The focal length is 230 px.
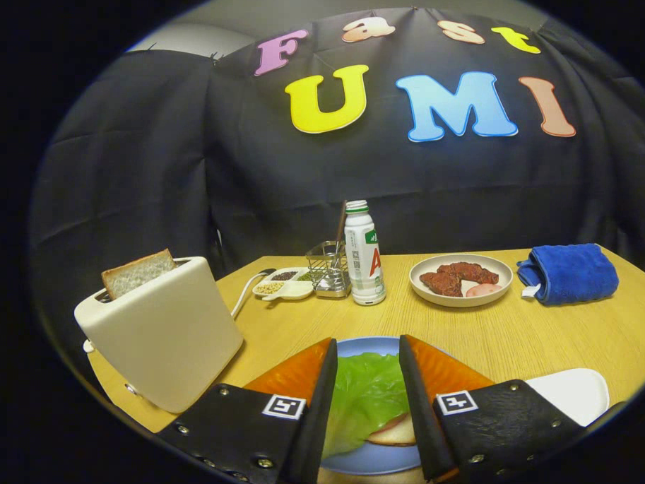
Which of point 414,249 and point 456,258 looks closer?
point 456,258

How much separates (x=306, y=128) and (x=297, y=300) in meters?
0.637

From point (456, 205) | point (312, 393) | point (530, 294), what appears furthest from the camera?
point (456, 205)

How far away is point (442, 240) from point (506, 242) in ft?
0.697

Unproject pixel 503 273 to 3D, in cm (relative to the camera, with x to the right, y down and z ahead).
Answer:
(34.6, 7.1, 33.5)

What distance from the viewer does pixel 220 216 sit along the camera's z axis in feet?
3.083

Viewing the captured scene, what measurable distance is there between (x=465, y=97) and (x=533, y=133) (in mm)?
249

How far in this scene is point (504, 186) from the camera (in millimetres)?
479

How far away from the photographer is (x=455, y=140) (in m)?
0.513

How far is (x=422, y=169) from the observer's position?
0.582 m

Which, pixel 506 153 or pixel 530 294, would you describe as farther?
pixel 506 153

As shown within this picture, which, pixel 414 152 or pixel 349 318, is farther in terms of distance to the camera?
pixel 414 152

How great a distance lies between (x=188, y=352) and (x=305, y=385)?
203 mm

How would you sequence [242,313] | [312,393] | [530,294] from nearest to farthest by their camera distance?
[312,393]
[530,294]
[242,313]

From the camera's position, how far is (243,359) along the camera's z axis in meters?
0.279

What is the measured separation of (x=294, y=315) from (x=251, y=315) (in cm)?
9.0

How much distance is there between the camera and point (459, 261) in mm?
451

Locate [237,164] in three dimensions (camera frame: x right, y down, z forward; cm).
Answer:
(-36.3, -35.4, 83.6)

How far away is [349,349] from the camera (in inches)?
9.95

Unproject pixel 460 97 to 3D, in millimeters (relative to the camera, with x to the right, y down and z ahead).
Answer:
(389, -516, 454)

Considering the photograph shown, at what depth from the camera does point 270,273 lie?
619mm

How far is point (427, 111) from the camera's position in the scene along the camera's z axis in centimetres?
52.3

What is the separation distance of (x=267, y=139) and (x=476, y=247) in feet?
2.761
